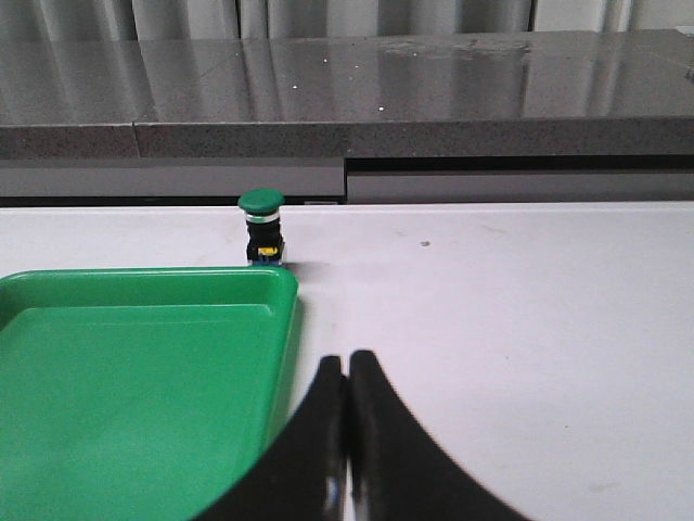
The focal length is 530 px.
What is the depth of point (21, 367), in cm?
38.5
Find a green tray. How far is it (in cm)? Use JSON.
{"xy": [141, 375], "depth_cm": 37.5}
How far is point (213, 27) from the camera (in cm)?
111.3
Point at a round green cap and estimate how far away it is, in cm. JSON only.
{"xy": [261, 201], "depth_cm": 44.1}
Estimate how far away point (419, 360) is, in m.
0.379
